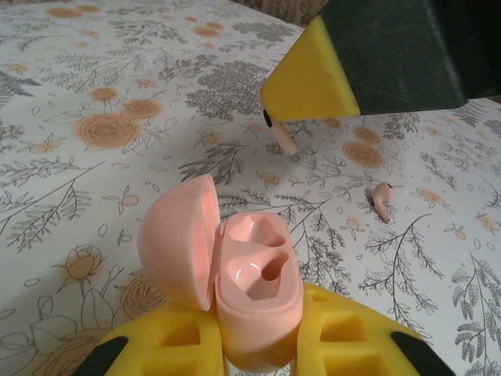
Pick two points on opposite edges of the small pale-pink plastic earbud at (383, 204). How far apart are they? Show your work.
Actual span ≈ 2.8 cm
Edges: (383, 182), (383, 219)
Span in the image = 219 − 182 = 37 px
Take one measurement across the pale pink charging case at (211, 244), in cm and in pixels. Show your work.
Actual span ≈ 4.4 cm
Edges: (163, 195), (297, 332)
Span in the image = √((297 − 163)² + (332 − 195)²) = 192 px
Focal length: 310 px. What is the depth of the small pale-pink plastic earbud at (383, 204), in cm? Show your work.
Depth = focal length × actual span ÷ span in the image = 310 × 2.8 ÷ 37 = 23.5 cm
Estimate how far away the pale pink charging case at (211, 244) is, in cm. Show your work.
Depth = focal length × actual span ÷ span in the image = 310 × 4.4 ÷ 192 = 7.1 cm
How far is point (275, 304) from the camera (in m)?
0.063
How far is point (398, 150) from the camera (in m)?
0.306
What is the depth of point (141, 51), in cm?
35.0
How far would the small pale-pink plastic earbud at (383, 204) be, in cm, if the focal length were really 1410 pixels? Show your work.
Depth = focal length × actual span ÷ span in the image = 1410 × 2.8 ÷ 37 = 106.7 cm
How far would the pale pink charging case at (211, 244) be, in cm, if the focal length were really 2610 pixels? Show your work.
Depth = focal length × actual span ÷ span in the image = 2610 × 4.4 ÷ 192 = 59.8 cm
